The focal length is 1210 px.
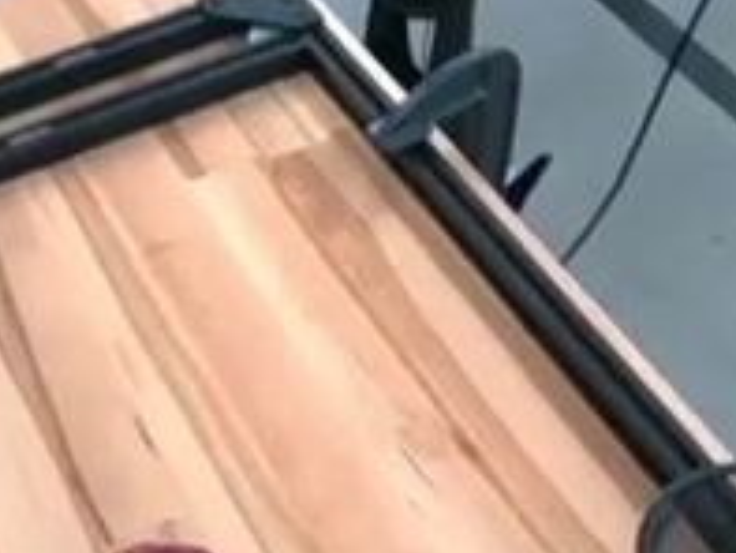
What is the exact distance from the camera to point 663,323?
178.4 cm

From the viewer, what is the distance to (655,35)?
7.303 ft

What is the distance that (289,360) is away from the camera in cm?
63.3

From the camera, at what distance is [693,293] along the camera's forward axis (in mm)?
1824

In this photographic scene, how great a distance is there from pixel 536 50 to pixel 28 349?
65.96 inches

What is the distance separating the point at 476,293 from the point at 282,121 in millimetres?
176

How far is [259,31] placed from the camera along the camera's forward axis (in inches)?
31.05

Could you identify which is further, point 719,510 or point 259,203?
point 259,203

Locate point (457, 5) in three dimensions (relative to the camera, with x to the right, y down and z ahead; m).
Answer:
(0.118, -0.384, 1.827)

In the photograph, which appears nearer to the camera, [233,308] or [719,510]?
[719,510]

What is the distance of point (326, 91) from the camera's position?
0.78 m

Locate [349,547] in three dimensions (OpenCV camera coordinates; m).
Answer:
(-0.010, 0.127, 0.561)

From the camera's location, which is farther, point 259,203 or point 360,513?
point 259,203

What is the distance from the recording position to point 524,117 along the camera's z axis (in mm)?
2067

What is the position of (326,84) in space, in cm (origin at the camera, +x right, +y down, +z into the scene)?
(-3.0, -12.0, 78.3)

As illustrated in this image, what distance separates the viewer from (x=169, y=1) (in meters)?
0.83

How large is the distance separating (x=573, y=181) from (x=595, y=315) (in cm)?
134.8

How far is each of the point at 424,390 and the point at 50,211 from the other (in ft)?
0.81

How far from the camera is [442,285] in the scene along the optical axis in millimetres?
674

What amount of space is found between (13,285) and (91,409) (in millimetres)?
101

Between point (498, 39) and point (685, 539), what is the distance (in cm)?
172.6
